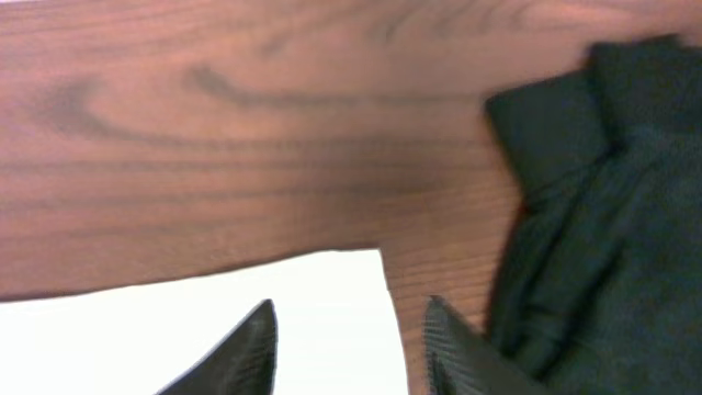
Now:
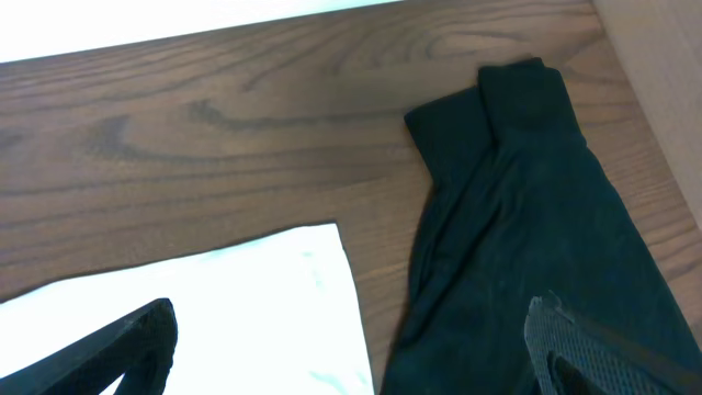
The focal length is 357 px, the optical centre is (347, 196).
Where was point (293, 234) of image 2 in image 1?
[317, 261]
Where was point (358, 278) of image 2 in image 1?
[407, 335]
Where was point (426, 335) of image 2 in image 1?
out of view
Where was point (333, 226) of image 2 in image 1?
[376, 253]
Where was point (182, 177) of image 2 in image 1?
[163, 165]
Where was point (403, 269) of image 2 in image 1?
[476, 325]
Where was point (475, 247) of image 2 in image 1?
[588, 300]
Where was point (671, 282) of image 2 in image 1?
out of view
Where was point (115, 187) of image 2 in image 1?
[67, 173]
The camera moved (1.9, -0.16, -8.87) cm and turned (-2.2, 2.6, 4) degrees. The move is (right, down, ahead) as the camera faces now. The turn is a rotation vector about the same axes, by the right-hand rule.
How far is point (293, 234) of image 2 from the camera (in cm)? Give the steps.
Same point in image 1: (317, 261)
Lens distortion: small
Corrected for the turn = (317, 261) rotated by (2.2, -2.6, -4) degrees = (305, 250)
Parallax in y = 250 - 234 = 16 px
Pixels from centre = 250 - 196 = 54 px
Depth = (focal length × move down - pixels from centre × move ahead) / parallax = (357 × (-0.16) - 54 × (-8.87)) / 16 = (-57.12 - (-478.98)) / 16 = 421.86 / 16 = 26.4 cm
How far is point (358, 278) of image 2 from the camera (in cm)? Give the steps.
Same point in image 1: (407, 335)
Lens distortion: small
Corrected for the turn = (407, 335) rotated by (2.2, -2.6, -4) degrees = (399, 315)
Parallax in x = 399 - 358 = 41 px
Pixels from centre = 399 - 347 = 52 px
Depth = (focal length × move right - pixels from centre × move ahead) / parallax = (357 × 1.9 - 52 × (-8.87)) / 41 = (678.3 - (-461.24)) / 41 = 1139.54 / 41 = 27.8 cm
